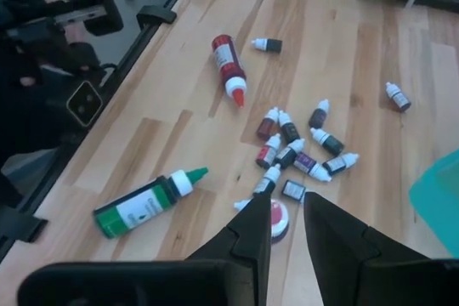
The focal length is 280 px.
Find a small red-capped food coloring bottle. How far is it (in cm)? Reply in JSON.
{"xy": [229, 63], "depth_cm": 37.3}
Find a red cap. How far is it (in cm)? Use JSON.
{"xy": [238, 93], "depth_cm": 36.4}
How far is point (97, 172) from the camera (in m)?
0.319
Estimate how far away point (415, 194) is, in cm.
32.1
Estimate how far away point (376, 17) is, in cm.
50.8
